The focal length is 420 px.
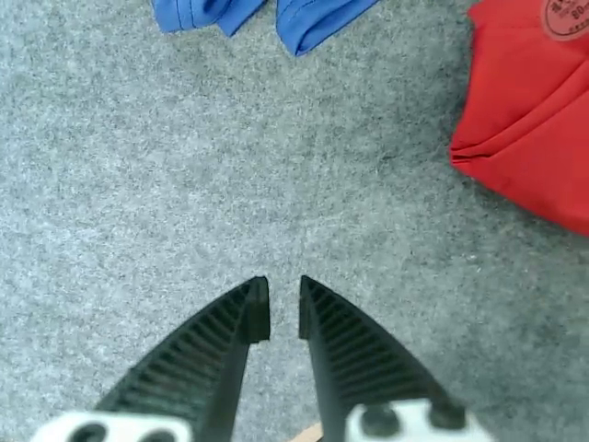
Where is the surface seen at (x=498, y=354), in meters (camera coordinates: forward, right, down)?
(0.225, 0.114, 0.073)

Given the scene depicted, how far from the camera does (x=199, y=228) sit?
0.21m

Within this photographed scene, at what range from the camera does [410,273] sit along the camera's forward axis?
217 mm

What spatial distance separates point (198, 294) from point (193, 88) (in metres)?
0.10

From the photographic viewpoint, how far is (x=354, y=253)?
21.5 centimetres

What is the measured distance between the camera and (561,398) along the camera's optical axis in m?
0.23

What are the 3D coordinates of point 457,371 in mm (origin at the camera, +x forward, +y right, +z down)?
(225, 92, 82)

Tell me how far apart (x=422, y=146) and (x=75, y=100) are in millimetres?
164

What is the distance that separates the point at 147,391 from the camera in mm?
87

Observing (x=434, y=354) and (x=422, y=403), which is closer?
(x=422, y=403)

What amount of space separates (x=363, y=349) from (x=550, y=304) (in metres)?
0.16

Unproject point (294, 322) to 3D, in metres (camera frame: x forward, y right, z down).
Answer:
(0.215, 0.005, 0.054)

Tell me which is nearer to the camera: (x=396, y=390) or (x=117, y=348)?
(x=396, y=390)

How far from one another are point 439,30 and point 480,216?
8.9 centimetres

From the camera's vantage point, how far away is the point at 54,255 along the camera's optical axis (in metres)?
0.21

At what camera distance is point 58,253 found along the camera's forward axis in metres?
0.21

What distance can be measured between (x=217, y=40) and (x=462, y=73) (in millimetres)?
111

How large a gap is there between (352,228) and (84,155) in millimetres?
135

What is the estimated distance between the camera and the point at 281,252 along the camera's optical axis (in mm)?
212

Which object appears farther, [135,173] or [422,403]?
[135,173]

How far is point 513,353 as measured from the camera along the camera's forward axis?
225mm
